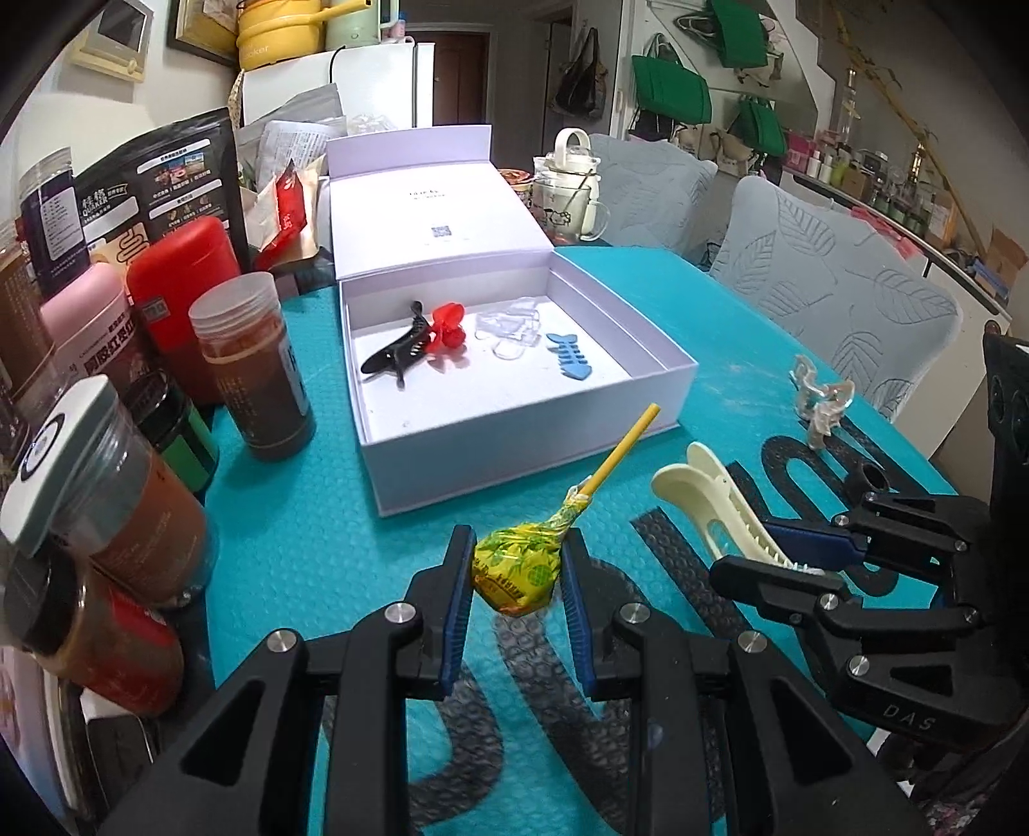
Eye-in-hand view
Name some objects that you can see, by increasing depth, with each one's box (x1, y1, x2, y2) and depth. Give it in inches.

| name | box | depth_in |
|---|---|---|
| brown spice jar | [190, 273, 316, 461] | 6.8 |
| clear claw clip | [790, 355, 855, 450] | 10.6 |
| black hair clip | [360, 301, 431, 387] | 11.8 |
| red bow hair clip | [426, 302, 466, 353] | 12.4 |
| blue fishbone hair clip | [546, 333, 592, 381] | 12.6 |
| clear claw clip | [475, 297, 540, 359] | 14.4 |
| white cardboard box | [328, 126, 697, 516] | 14.6 |
| white kettle | [534, 128, 601, 229] | 20.6 |
| gray chair | [590, 134, 717, 255] | 28.7 |

